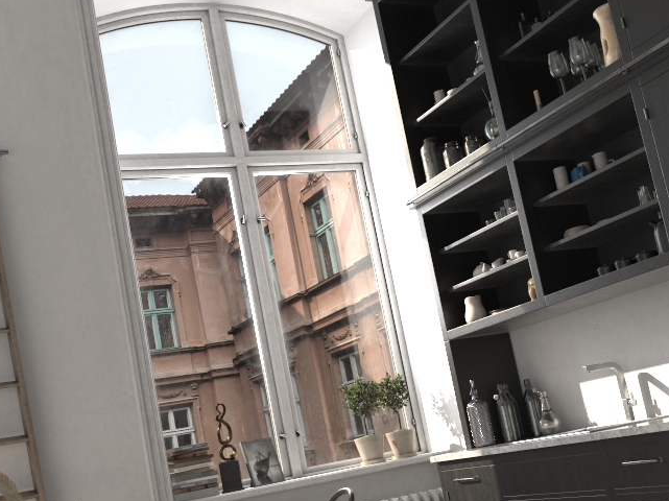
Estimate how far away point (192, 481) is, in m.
4.924
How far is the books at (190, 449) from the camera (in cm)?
496.4
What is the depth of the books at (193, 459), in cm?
494.5
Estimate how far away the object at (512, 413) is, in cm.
490.4
